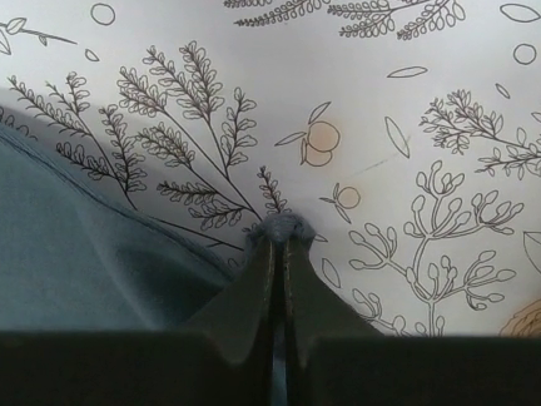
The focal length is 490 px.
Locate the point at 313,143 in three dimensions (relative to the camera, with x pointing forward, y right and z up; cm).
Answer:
(14.4, 1.3, 1.7)

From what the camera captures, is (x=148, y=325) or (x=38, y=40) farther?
(x=148, y=325)

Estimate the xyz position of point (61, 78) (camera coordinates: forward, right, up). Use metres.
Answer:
(0.138, -0.059, 0.035)

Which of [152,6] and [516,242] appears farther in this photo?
[516,242]

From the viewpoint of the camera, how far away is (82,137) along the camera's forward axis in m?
0.144

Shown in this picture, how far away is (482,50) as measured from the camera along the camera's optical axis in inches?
5.26

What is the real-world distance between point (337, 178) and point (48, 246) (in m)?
0.091

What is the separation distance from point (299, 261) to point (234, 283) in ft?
0.071

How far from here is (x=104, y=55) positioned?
0.136 m

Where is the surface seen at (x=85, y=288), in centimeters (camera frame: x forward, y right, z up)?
(15.8, -5.8, -2.7)

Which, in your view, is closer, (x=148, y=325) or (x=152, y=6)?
(x=152, y=6)

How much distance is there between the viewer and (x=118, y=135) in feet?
0.472

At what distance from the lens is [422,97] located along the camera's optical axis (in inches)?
5.45

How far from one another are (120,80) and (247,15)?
0.040 meters

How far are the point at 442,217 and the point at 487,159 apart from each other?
22 millimetres

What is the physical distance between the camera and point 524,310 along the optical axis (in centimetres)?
16.1

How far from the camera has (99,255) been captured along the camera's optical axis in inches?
6.04

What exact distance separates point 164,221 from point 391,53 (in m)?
0.083

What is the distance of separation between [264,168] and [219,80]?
0.029 metres

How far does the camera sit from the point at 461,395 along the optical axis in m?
0.031

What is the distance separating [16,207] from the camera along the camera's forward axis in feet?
0.487
